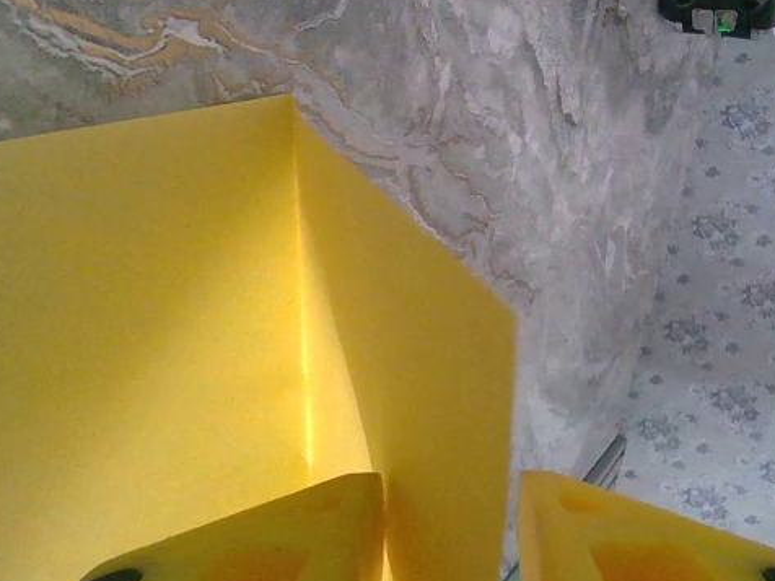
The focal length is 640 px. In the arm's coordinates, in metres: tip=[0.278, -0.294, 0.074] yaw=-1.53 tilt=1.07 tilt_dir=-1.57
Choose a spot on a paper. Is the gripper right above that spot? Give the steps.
Paper: at (155, 332)
Going straight down, the gripper lands at: (172, 387)
Offset right in the picture: about 0.000 m
Offset up in the picture: about 0.013 m
Picture right, in the arm's axes = (cos(yaw), sin(yaw)) = (cos(-1.53), sin(-1.53)) = (0.041, -0.999)
Picture up, in the arm's axes = (-sin(yaw), cos(yaw)) = (0.999, 0.041)
Move = offset right * picture right + offset up * picture up = 0.000 * (0.041, -0.999) + 0.013 * (0.999, 0.041) = (0.013, 0.001) m
Goal = tip + move = (0.278, -0.294) + (0.013, 0.001) = (0.291, -0.293) m
Distance to move = sqrt(0.013^2 + 0.001^2) = 0.013 m
Lined up (within 0.02 m)? 0.013 < 0.02, so yes
